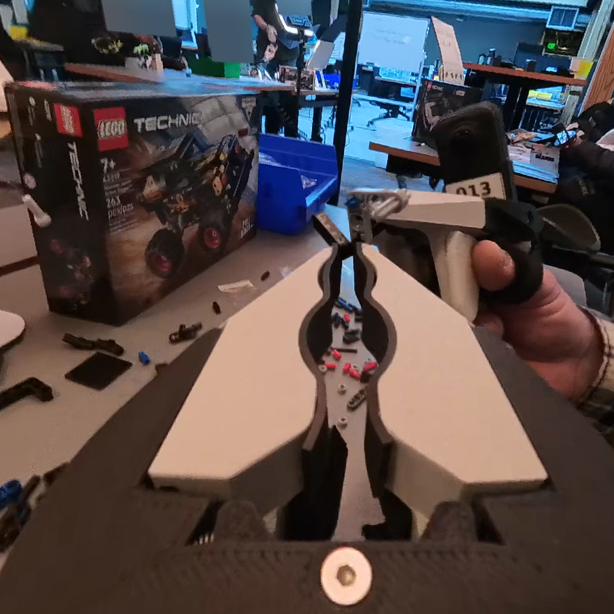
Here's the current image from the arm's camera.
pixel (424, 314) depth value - 0.097 metres
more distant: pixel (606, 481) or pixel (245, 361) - Pixel (245, 361)
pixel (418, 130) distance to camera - 1.827 metres
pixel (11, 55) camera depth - 2.921 metres
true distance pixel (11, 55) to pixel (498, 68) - 3.157 metres
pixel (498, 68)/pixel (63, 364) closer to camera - Pixel (63, 364)
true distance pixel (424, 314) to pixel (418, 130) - 1.983 metres
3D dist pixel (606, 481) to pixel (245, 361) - 0.067 metres
